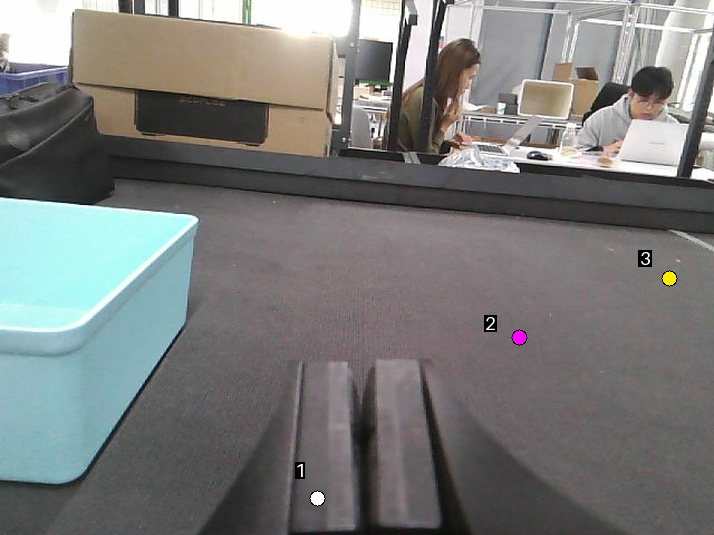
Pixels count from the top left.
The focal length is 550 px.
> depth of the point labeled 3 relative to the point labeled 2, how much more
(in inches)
~8.7 inches
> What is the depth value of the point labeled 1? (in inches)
~2.9 inches
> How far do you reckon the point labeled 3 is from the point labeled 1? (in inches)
~32.6 inches
